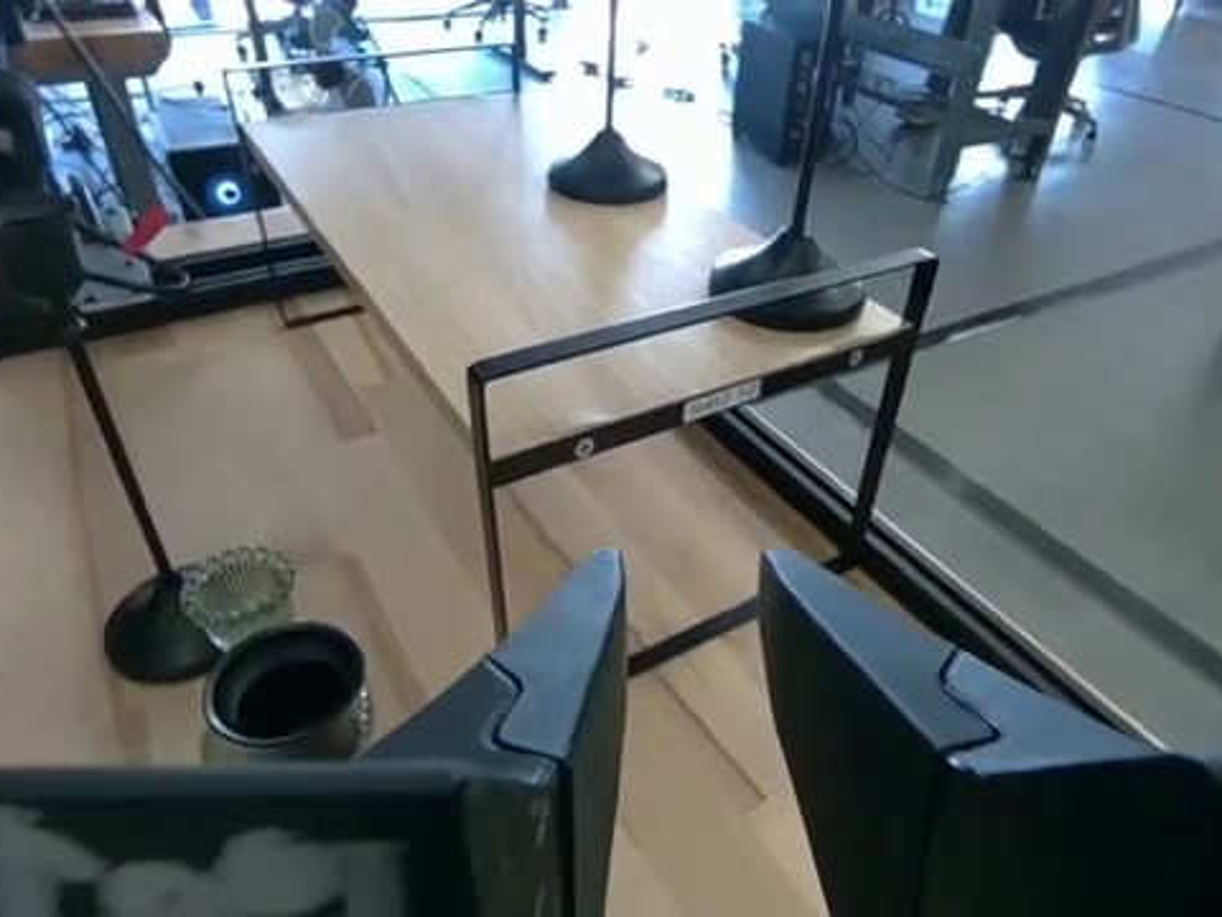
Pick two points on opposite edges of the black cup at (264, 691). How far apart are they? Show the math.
Physical span: about 3.2 cm
Opposite edges: (204, 691), (362, 691)
Apparent span = 362 - 204 = 158 px
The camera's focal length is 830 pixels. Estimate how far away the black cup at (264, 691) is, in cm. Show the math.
Distance = focal length * physical span / apparent span = 830 * 3.2 / 158 = 16.8 cm
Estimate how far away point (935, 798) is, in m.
0.062
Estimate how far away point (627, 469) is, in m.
0.503
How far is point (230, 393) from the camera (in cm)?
54.9
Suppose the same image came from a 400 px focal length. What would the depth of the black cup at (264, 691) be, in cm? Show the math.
Distance = focal length * physical span / apparent span = 400 * 3.2 / 158 = 8.1 cm
